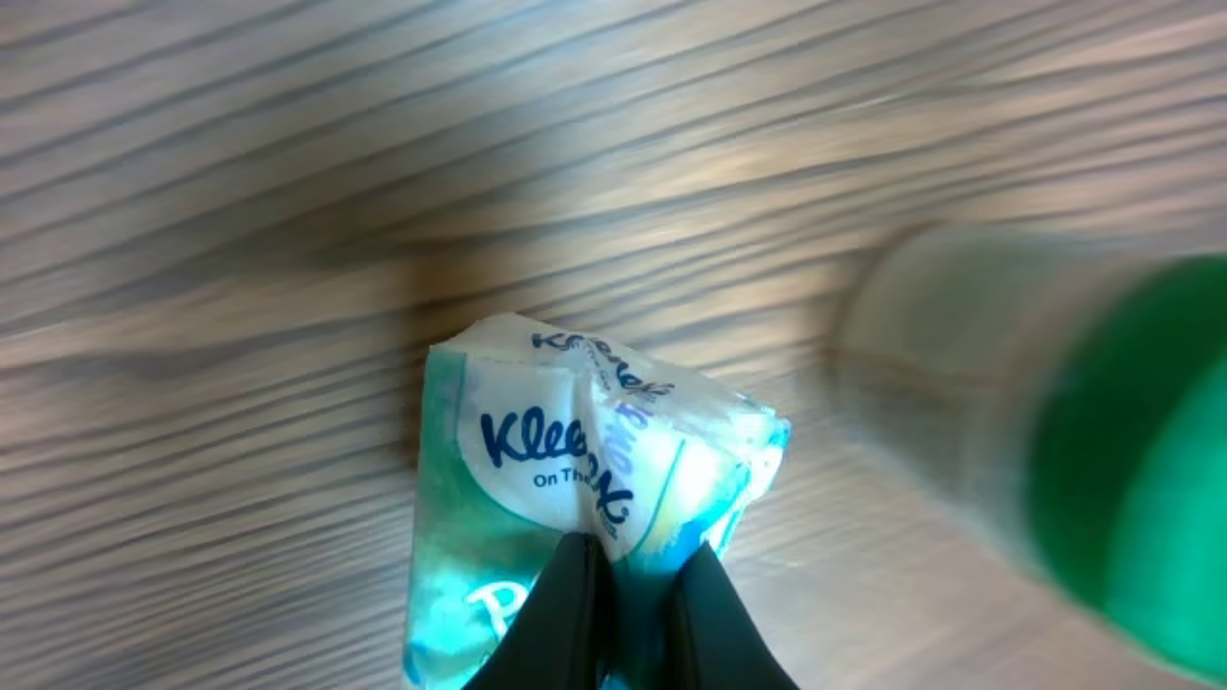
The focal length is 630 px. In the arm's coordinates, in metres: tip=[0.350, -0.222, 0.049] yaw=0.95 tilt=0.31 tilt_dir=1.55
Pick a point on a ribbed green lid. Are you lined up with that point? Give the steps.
Ribbed green lid: at (1126, 487)
Spot straight below the gripper: (609, 566)
Offset right in the picture ≈ 0.071 m
Offset up in the picture ≈ 0.015 m
Picture right, in the arm's axes = (cos(yaw), sin(yaw)) = (cos(0.95), sin(0.95)) = (0.582, 0.813)
Picture up, in the arm's axes = (-sin(yaw), cos(yaw)) = (-0.813, 0.582)
Move = offset right × picture right + offset up × picture up = 0.071 × (0.582, 0.813) + 0.015 × (-0.813, 0.582) = (0.029, 0.066) m
Goal = tip + move = (0.350, -0.222) + (0.029, 0.066) = (0.379, -0.156) m
Distance to move = √(0.029² + 0.066²) = 0.072 m
Lined up (within 0.02 m)? 0.072 ≥ 0.02, so no
